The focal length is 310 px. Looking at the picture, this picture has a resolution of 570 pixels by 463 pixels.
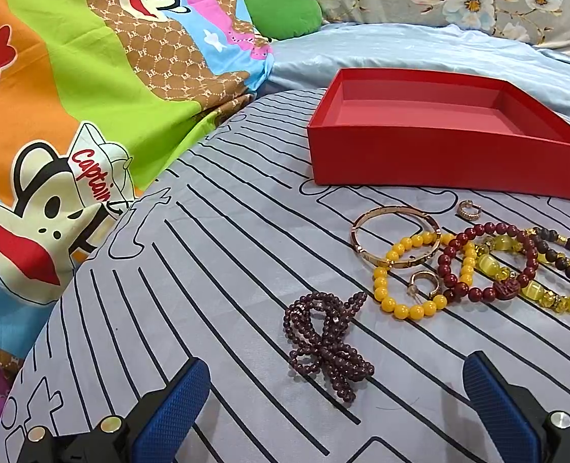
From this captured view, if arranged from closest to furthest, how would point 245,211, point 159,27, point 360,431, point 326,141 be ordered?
point 360,431, point 326,141, point 245,211, point 159,27

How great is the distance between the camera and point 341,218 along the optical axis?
0.685 feet

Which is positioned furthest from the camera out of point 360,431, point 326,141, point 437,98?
point 437,98

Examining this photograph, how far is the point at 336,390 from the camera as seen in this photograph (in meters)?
0.12

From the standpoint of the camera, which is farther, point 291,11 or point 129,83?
point 291,11

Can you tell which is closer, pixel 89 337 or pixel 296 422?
pixel 296 422

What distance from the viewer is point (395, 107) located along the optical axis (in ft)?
1.19

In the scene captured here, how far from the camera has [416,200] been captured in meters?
0.21

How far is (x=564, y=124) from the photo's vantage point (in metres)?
0.20

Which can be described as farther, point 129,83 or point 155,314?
point 129,83

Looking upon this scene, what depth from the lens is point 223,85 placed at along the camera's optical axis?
455 millimetres

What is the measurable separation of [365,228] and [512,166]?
12.4cm

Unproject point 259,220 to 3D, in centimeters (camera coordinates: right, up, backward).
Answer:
(-1.8, 0.8, -22.2)

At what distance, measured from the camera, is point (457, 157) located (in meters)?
0.19

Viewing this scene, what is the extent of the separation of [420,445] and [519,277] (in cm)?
10.2

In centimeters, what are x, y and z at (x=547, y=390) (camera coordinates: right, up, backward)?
(11.7, -7.0, -9.0)

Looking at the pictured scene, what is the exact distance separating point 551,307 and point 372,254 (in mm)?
112

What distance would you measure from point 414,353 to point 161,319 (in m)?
0.14

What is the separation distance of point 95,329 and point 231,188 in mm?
157

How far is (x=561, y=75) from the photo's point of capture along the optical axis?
20.14 inches

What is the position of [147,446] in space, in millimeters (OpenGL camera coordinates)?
(-41, -56, -65)

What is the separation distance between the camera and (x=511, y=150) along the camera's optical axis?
17.5 cm

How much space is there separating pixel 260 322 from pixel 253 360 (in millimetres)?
22
